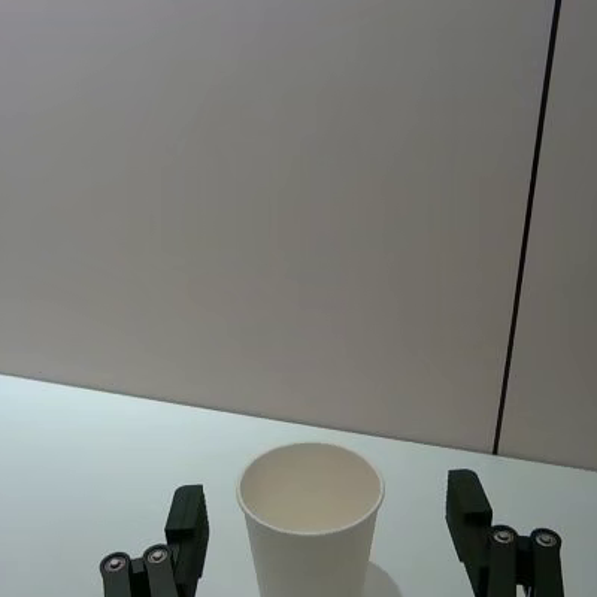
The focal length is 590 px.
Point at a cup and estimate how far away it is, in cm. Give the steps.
Position in the image: (309, 538)
Edges: (248, 538), (375, 521)
Span in the image = √((375 - 248)² + (538 - 521)²) = 128 px
Physical span ≈ 8.1 cm
Depth = focal length × physical span / span in the image = 590 × 8.1 / 128 = 37.3 cm
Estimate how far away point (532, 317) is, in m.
0.527
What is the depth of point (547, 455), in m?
0.584
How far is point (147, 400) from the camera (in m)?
0.686
